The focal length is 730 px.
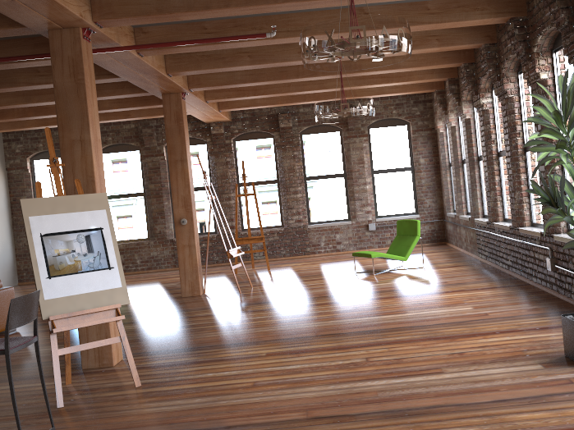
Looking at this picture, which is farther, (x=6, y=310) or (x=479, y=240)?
(x=479, y=240)

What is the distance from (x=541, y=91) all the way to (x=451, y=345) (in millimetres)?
3338

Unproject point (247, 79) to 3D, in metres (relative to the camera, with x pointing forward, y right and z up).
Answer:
(10.98, -0.59, 2.05)

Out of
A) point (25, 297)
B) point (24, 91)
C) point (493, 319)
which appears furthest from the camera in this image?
point (24, 91)

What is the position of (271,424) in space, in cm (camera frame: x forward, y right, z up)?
(454, -9, -129)

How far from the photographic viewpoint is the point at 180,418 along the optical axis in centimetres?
488

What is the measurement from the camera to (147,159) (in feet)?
52.5

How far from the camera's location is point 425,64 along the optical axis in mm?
10809

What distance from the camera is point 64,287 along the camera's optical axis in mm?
5761

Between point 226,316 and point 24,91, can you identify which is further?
point 24,91

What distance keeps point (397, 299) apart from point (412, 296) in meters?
0.21

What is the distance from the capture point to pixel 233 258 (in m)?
16.0

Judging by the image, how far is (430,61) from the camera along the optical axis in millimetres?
10803

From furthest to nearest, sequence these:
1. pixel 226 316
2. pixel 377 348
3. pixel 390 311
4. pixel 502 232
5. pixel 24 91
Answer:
pixel 24 91 → pixel 502 232 → pixel 226 316 → pixel 390 311 → pixel 377 348

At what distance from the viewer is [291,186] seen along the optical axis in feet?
51.9

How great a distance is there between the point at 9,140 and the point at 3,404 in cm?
1143

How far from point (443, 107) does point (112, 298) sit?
9.34 metres

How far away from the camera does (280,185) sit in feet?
52.2

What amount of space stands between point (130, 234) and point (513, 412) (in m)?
12.9

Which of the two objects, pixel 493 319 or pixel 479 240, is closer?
pixel 493 319

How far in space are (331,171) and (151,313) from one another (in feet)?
23.1

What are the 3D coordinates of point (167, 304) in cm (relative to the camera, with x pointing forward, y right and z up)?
(1053, -170, -128)

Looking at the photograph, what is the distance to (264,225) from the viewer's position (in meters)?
16.1
